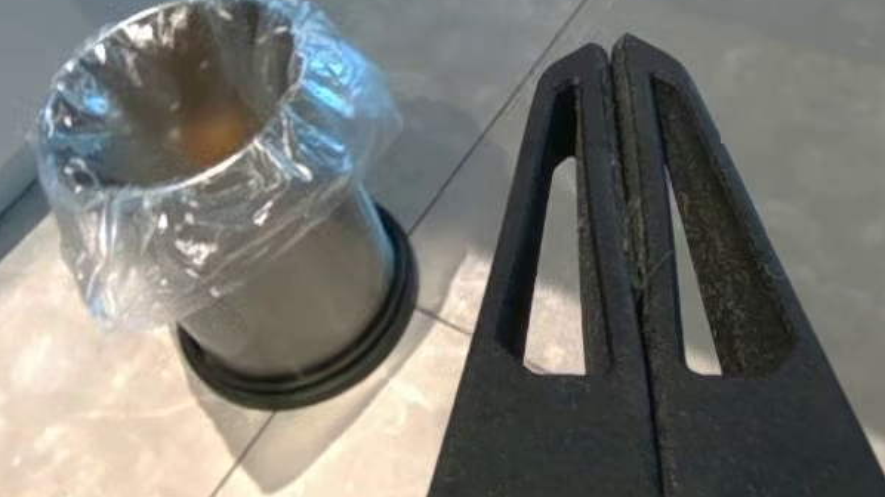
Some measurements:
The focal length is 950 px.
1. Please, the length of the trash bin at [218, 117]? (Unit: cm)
35.1 cm
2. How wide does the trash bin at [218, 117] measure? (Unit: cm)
20.7 cm
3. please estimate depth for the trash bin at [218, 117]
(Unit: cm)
76.5 cm
